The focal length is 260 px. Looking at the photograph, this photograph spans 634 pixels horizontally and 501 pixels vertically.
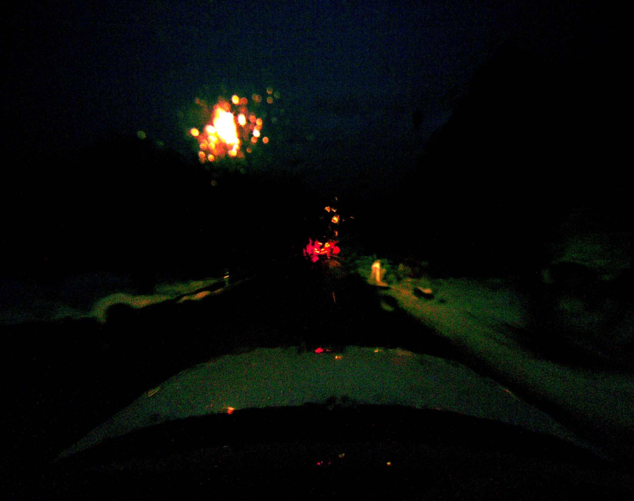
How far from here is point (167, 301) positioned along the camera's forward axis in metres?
10.4

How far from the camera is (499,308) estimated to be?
5682 millimetres

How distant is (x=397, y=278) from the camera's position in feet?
44.7

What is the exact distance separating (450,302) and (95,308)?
36.2 feet

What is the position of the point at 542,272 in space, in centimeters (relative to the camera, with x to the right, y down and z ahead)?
(310, 31, 351)

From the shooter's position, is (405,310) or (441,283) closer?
(405,310)

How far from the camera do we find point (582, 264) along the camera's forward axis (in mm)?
3434

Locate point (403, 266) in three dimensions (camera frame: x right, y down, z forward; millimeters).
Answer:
(4252, 783, 12616)

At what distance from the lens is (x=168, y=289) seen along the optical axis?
12.5m

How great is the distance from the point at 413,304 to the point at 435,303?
56cm

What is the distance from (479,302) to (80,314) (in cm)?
1155

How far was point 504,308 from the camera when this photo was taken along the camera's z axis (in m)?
5.67

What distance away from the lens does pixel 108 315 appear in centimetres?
808

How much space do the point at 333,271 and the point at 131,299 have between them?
1053 cm

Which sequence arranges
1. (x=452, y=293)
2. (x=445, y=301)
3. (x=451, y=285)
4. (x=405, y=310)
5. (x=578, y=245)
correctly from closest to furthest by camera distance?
(x=578, y=245) → (x=405, y=310) → (x=445, y=301) → (x=452, y=293) → (x=451, y=285)

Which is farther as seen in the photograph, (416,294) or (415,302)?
(416,294)

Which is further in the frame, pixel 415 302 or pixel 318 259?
pixel 318 259

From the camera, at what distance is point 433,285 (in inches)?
375

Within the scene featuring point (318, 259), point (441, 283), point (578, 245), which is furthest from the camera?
point (318, 259)

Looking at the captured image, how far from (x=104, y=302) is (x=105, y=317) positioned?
1.91 m

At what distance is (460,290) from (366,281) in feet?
14.6

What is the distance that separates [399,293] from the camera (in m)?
8.35

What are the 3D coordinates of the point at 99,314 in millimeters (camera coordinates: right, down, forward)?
(-6624, 1919, 8062)
